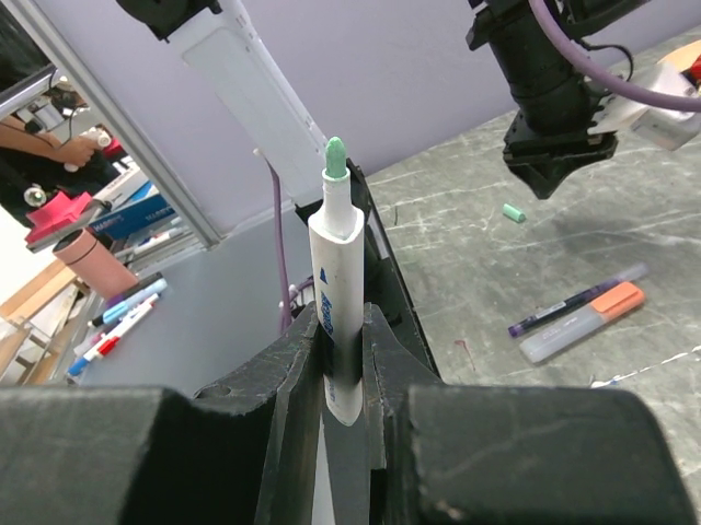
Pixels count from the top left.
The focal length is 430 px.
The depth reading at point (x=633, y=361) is 35.2 cm.
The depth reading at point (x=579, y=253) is 45.5 cm.
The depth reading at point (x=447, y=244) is 54.8 cm.
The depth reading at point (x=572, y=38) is 33.8 cm.
